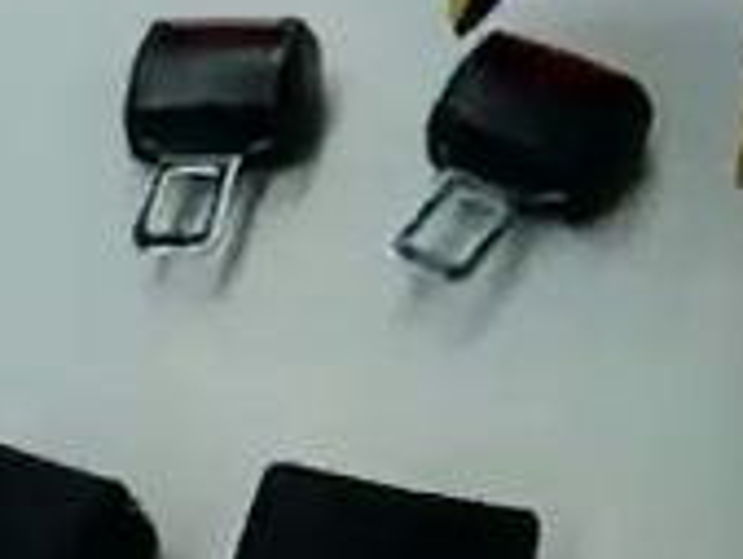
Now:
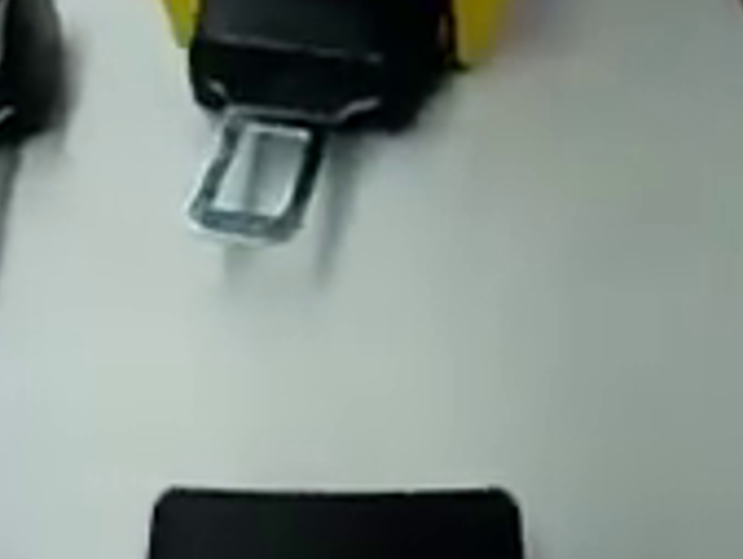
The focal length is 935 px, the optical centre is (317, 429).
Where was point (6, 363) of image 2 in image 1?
[224, 340]
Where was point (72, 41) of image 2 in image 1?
[329, 95]
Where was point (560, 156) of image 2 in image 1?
[710, 277]
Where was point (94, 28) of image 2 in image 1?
[348, 87]
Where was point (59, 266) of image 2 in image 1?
[283, 274]
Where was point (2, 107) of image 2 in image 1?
[264, 137]
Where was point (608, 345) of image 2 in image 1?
[712, 439]
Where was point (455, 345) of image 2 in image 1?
[587, 411]
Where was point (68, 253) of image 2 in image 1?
[292, 265]
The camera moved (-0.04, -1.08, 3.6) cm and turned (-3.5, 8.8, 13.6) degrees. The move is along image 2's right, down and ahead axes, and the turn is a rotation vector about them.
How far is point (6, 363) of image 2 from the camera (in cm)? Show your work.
Match in image 1: (224, 340)
Lens distortion: too large to triangulate
Depth by eye ≈ 16.6 cm
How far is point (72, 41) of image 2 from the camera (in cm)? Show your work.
Match in image 1: (329, 95)
Lens distortion: too large to triangulate
Depth by eye ≈ 20.8 cm
